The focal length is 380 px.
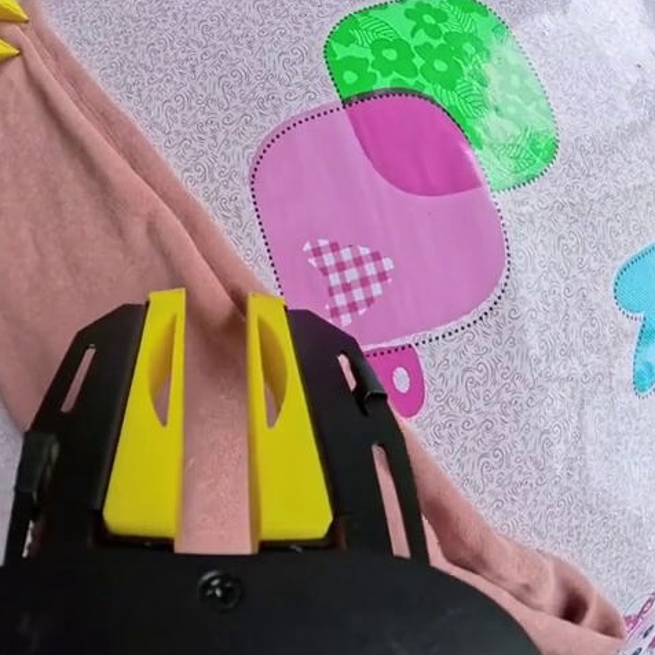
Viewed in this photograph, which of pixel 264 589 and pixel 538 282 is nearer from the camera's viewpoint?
pixel 264 589

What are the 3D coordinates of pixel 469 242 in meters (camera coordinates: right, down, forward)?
(0.084, -0.047, 0.218)

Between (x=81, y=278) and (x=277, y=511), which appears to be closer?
(x=277, y=511)

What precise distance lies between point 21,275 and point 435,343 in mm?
274

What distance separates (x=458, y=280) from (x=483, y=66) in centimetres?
14.0

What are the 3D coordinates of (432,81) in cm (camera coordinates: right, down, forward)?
(7.4, -14.8, 21.2)

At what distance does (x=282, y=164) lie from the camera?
21.4 centimetres

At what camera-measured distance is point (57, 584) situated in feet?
0.13

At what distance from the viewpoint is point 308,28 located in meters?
0.21

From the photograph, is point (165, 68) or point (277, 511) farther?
point (165, 68)

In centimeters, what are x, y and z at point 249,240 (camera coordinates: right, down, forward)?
(-4.4, -5.1, 21.7)

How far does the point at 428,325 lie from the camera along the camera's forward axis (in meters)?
0.22

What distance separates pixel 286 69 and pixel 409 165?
0.10 m

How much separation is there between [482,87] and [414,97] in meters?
0.05

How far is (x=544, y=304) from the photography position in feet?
0.73

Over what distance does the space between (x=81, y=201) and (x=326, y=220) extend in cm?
15.7

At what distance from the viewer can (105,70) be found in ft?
0.68

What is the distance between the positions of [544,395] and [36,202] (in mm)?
355

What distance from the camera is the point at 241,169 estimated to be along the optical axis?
214 millimetres

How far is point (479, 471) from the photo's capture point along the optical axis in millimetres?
227

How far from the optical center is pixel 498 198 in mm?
216
